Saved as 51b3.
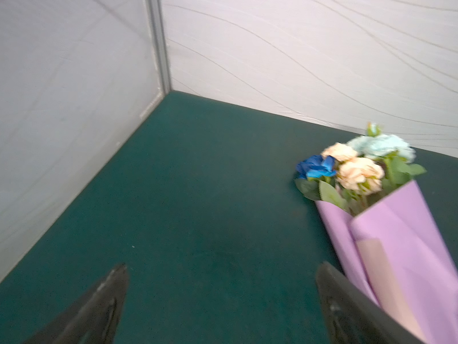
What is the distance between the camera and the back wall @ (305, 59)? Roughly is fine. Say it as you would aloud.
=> Forty-six centimetres
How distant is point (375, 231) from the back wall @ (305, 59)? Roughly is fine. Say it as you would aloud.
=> Thirty-seven centimetres
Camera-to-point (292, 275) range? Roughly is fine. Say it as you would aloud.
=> Thirty-one centimetres
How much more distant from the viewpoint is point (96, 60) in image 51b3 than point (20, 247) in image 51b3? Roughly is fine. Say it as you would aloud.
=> Five centimetres
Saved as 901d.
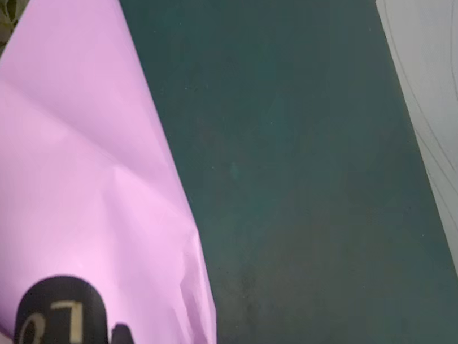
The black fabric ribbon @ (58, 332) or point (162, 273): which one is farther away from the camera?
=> Point (162, 273)
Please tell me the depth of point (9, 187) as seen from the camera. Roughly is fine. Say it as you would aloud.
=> Twelve centimetres
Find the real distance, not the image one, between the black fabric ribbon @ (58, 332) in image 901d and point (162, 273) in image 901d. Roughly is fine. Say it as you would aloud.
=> Eleven centimetres
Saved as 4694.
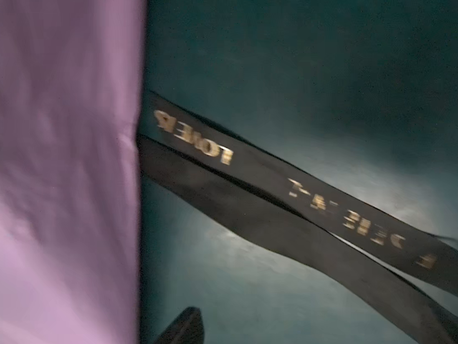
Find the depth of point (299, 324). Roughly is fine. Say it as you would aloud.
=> Nineteen centimetres
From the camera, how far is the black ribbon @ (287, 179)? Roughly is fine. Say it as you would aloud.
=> Seventeen centimetres
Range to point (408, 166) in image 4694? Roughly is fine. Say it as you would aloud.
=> Fourteen centimetres
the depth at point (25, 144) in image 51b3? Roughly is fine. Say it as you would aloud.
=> Twenty-eight centimetres
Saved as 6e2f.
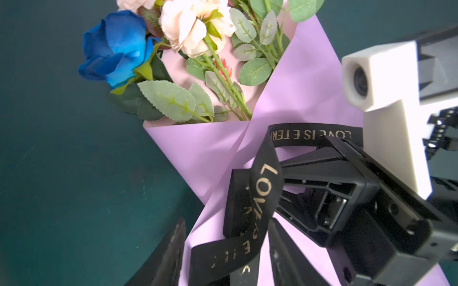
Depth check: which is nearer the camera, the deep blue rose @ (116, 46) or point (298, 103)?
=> The deep blue rose @ (116, 46)
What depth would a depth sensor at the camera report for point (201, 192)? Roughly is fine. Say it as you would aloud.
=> Seventeen centimetres
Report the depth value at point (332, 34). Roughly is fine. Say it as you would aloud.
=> Twenty-three centimetres
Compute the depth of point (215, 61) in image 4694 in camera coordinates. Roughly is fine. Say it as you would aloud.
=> Seventeen centimetres
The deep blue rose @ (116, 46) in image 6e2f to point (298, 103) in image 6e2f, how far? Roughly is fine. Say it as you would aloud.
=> Eighteen centimetres
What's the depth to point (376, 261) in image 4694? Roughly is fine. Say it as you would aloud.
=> Sixteen centimetres
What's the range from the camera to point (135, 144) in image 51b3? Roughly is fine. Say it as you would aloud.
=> Forty-six centimetres
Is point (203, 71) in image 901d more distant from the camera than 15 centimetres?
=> Yep
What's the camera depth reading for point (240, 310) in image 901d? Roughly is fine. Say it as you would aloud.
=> Thirty-two centimetres
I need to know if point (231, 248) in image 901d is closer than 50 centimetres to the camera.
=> Yep
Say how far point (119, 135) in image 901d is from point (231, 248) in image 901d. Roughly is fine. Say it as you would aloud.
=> Eighteen centimetres
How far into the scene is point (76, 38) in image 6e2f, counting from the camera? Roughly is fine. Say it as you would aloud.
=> Eighteen centimetres
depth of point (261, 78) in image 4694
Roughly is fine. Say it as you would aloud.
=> Sixteen centimetres
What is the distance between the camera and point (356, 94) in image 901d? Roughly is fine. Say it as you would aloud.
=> Fifty-two centimetres
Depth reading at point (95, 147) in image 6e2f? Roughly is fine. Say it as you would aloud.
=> Seventeen centimetres
